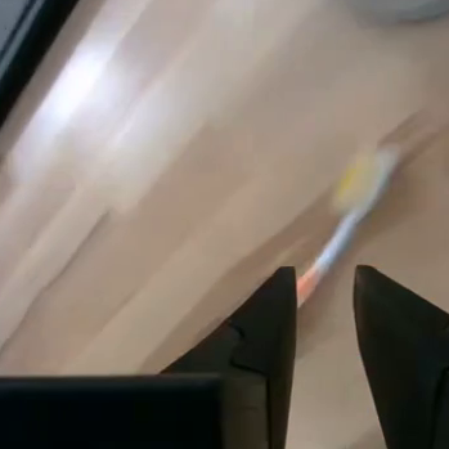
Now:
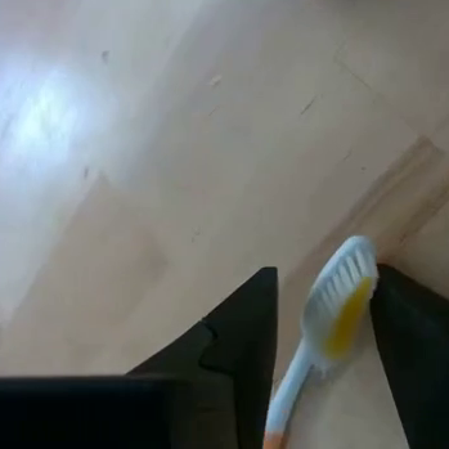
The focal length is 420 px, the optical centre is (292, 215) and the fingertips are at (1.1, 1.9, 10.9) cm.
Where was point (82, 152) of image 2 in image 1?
[193, 111]
